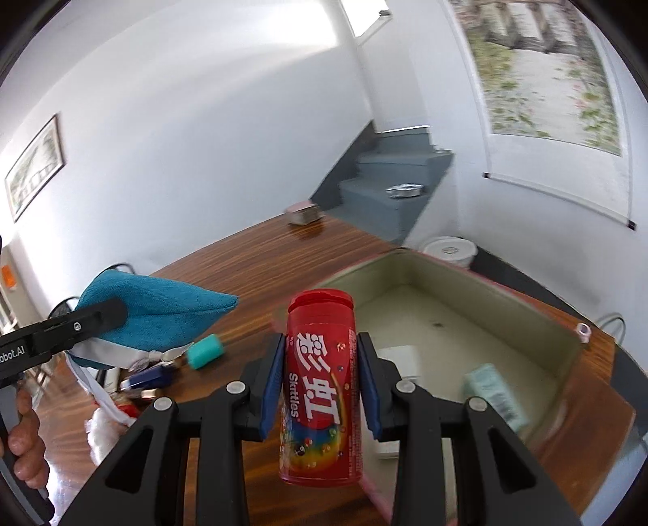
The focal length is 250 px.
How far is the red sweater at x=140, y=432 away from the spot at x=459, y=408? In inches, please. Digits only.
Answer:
red sweater not visible
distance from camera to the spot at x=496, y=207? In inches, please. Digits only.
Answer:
38.1
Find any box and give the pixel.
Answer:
x=445, y=319
